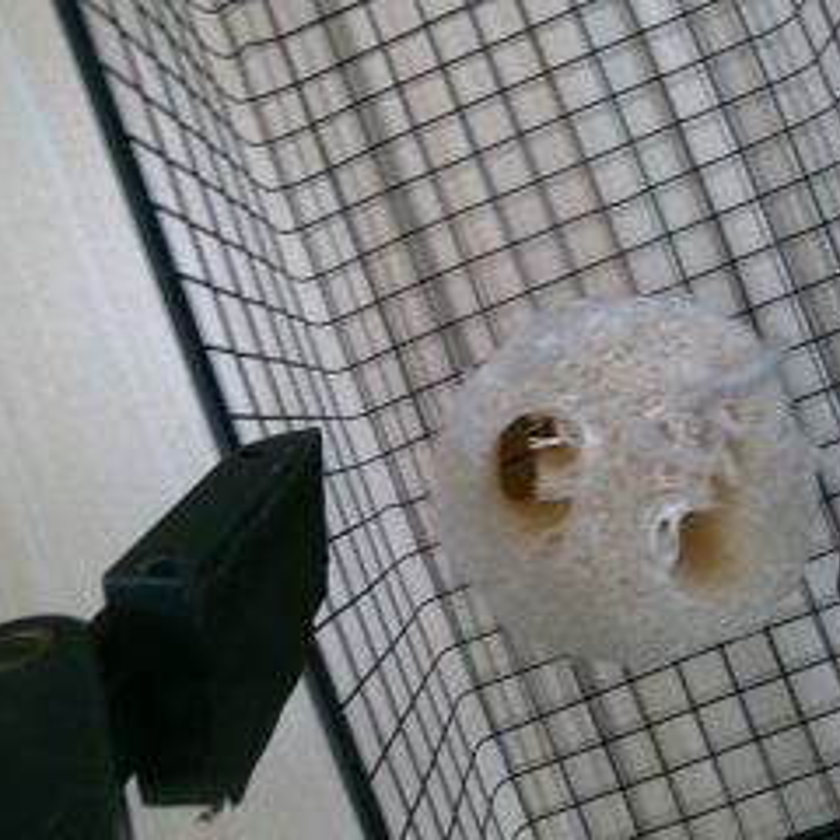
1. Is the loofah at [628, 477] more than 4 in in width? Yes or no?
no
